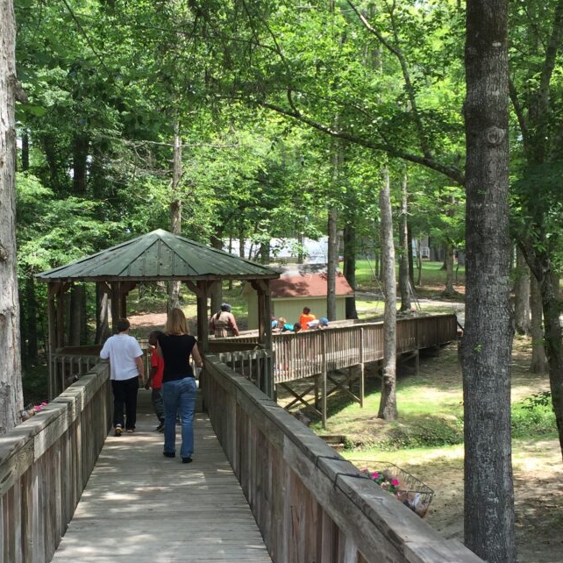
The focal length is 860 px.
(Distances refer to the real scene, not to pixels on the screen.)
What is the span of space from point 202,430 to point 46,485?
21.6 ft

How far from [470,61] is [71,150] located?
23332mm

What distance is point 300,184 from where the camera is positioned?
27222 millimetres

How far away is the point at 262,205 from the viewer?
33163 mm

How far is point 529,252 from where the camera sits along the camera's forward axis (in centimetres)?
1269

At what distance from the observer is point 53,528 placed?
5.77m

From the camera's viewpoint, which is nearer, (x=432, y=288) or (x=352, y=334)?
(x=352, y=334)

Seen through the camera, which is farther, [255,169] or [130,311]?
[130,311]

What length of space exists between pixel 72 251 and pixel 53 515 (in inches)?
682

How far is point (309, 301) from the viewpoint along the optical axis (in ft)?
122

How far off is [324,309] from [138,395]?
21.8 m

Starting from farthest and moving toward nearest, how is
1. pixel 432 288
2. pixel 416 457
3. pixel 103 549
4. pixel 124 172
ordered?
pixel 432 288 > pixel 124 172 > pixel 416 457 > pixel 103 549

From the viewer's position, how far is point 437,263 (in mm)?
76988

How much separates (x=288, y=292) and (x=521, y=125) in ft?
78.3

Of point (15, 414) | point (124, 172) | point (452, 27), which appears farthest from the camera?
point (124, 172)

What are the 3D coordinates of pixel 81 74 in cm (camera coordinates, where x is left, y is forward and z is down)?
(298, 1297, -308)

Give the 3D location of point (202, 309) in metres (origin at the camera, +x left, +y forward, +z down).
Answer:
(1.45, 15.67, 0.50)

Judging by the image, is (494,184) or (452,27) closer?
(494,184)

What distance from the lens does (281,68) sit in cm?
1312

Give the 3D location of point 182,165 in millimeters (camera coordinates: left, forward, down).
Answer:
(2956, 25959, -3459)

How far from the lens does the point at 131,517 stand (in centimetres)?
693

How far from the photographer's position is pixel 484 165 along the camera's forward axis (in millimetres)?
8123

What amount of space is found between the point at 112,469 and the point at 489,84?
17.6 feet
